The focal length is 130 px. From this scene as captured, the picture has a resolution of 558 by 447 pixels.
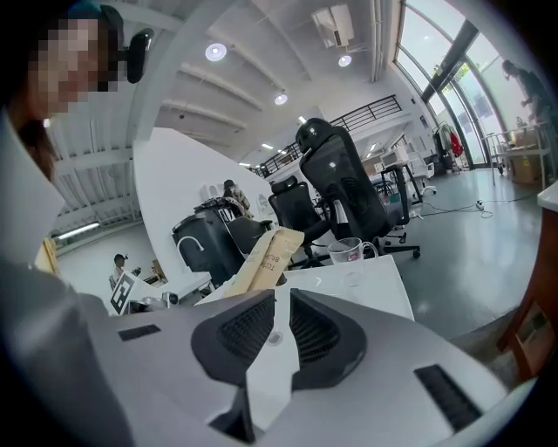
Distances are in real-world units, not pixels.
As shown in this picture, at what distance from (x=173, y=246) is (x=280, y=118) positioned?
20.826 ft

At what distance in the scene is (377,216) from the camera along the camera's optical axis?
0.626 m

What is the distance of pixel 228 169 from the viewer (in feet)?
11.056

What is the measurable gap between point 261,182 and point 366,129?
178.77 inches

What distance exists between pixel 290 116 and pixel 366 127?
10.523 feet

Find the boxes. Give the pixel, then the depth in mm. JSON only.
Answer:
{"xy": [267, 256], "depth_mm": 162}

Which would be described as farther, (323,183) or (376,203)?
(323,183)

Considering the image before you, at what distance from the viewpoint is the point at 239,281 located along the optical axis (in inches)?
5.99

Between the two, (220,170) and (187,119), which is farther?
(187,119)

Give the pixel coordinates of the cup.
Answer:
(349, 250)

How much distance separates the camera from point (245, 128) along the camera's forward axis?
5477 mm

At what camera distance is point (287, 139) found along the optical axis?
557.6 centimetres

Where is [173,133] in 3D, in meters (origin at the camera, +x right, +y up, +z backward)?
(-2.450, 2.093, -2.152)

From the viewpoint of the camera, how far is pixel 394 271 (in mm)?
237

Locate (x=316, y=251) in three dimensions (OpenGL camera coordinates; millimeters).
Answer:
(385, -286, -1340)

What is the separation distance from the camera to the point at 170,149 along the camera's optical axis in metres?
1.978

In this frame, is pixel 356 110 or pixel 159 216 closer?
pixel 159 216

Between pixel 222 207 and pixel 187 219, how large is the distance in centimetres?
45.7

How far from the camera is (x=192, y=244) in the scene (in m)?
1.252
